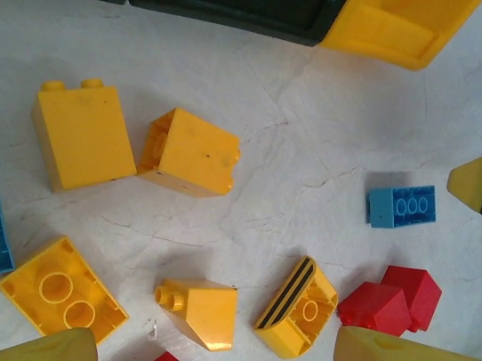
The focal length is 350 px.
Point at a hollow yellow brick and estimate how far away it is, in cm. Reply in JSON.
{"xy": [79, 124], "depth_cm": 14.0}
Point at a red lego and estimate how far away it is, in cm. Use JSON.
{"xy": [421, 289], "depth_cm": 27.0}
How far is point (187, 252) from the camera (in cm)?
20.0
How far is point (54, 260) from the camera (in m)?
0.147
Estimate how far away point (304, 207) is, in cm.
24.9
